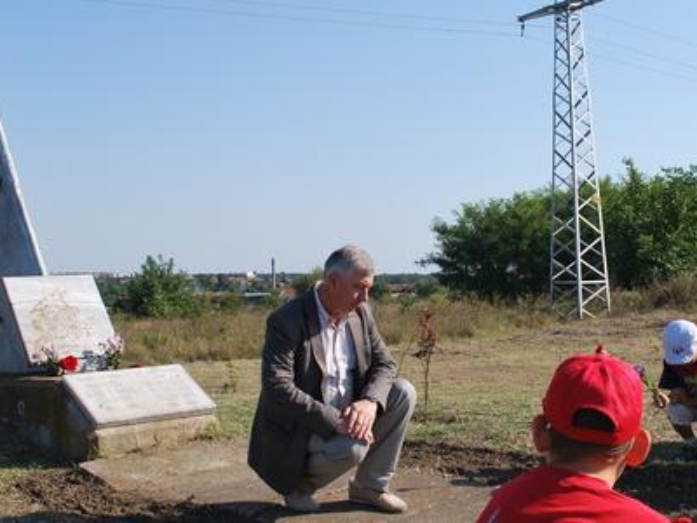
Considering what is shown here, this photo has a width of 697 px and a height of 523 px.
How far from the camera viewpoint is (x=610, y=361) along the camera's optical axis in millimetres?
2468

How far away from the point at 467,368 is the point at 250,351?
6.68 m

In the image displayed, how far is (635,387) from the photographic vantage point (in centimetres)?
245

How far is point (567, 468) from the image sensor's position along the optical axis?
7.96ft

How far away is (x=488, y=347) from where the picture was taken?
63.0 feet

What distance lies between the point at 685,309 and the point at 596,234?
37.1 feet

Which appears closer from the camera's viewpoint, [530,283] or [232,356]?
[232,356]

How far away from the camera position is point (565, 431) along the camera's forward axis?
2401mm

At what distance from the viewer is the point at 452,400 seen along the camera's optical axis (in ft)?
31.0

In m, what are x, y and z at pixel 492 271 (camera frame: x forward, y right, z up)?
(38.81, 5.14, -0.34)

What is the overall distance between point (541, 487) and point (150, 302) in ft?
108

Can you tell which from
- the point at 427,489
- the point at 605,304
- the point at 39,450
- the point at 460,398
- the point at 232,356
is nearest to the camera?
the point at 427,489

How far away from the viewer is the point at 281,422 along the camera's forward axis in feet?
15.4

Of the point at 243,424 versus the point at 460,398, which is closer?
the point at 243,424

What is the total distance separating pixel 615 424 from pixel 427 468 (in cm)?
352

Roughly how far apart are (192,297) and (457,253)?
10068mm

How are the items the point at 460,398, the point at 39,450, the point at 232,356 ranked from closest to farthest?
1. the point at 39,450
2. the point at 460,398
3. the point at 232,356

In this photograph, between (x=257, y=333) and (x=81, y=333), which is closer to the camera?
(x=81, y=333)

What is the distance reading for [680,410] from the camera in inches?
228

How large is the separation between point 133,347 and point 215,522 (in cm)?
1677

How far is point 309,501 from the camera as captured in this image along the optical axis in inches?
191

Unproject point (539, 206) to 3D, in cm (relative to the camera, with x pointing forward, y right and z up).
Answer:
(3892, 686, 197)

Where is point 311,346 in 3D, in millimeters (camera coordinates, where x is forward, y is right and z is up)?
(4770, -160, -367)
